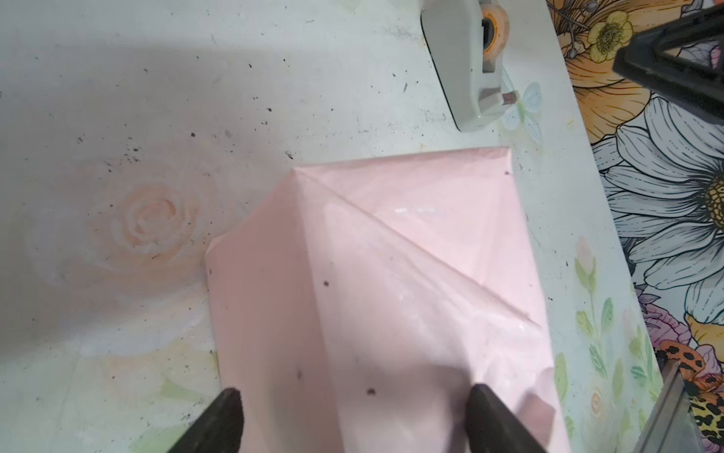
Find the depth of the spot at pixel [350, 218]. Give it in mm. ~79 millimeters
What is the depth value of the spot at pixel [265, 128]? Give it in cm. ~21.3 centimeters
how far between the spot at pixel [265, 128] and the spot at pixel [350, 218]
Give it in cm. ~15.7 centimeters
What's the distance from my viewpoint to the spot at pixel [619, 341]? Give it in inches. ~17.5 inches
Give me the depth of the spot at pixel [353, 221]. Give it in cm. ~7.9 centimeters
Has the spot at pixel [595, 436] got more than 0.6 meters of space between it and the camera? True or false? false
